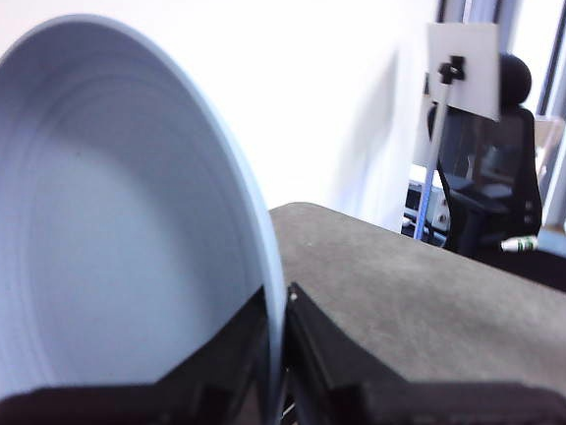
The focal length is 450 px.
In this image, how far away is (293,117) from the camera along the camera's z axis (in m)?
1.003

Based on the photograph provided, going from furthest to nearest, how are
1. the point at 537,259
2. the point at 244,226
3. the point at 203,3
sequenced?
the point at 537,259, the point at 203,3, the point at 244,226

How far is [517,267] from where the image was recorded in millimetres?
1570

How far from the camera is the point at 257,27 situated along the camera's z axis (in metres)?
0.845

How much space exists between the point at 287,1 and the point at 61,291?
2.709 ft

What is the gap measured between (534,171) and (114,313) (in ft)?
6.340

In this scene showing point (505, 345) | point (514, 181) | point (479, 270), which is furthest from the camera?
point (514, 181)

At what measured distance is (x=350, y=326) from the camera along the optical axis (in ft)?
2.149

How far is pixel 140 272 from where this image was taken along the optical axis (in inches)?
7.13

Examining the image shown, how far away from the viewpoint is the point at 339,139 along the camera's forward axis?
118.0 centimetres

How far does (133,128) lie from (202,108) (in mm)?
62

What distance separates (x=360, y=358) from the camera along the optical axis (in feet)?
0.288

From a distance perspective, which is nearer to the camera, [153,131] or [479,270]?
[153,131]

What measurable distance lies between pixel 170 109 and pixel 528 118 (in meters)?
1.850

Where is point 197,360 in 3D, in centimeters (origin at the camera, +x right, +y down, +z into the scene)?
(-1.7, 2.9, 8.7)

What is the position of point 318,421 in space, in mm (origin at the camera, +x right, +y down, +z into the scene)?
(7, 38, 82)

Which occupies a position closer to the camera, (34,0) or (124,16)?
(34,0)

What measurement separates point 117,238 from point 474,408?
160mm

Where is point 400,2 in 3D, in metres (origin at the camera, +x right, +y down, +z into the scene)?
(0.313, -0.561, 1.195)

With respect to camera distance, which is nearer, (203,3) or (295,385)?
(295,385)

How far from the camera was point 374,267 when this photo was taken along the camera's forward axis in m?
0.824

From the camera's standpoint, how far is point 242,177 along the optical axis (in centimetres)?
11.2

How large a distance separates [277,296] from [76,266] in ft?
0.407
